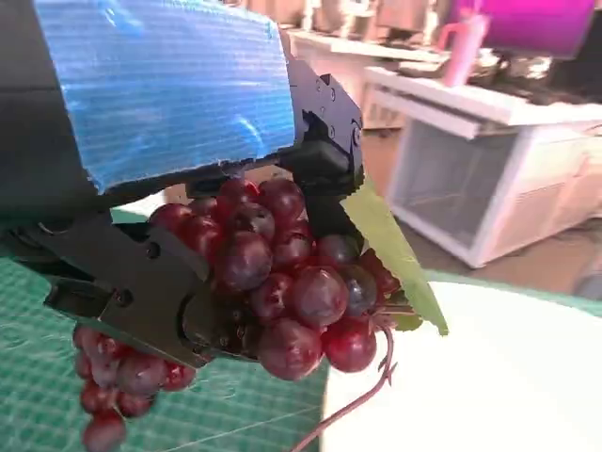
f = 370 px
**Question:** How far into the scene is the spot at pixel 451,39, counting from the camera?
**Answer:** Approximately 4.7 ft.

**Question:** Camera distance of the spot at pixel 587,233?
**Answer:** Approximately 7.7 ft.

**Question:** Of the spot at pixel 369,62 and the spot at pixel 172,130, which sits deeper in the scene?
**Answer:** The spot at pixel 369,62.

**Question:** Is the spot at pixel 235,63 less than 0.3 ft from the camera? (yes/no)
**Answer:** Yes.

